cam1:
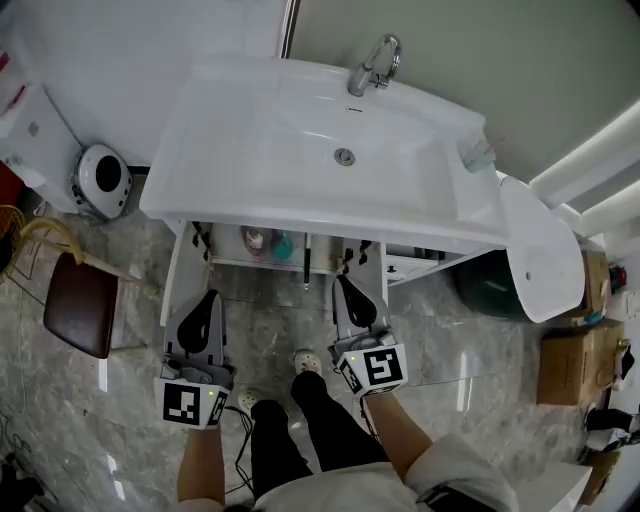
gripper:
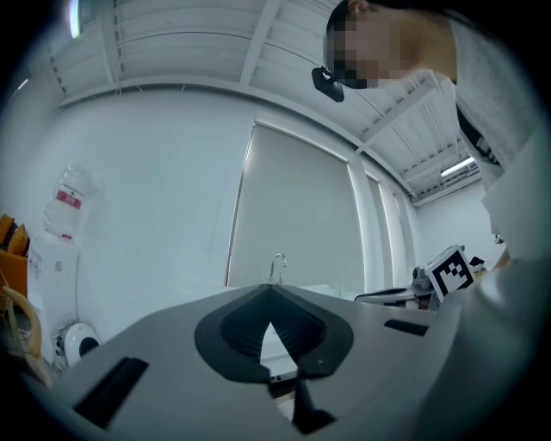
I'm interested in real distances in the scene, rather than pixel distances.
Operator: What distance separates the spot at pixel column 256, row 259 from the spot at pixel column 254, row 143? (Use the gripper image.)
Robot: around 117 cm
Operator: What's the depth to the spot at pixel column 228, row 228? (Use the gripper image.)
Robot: around 76 cm
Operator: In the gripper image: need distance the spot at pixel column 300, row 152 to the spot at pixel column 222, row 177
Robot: around 109 cm
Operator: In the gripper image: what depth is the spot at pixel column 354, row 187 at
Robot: around 173 cm
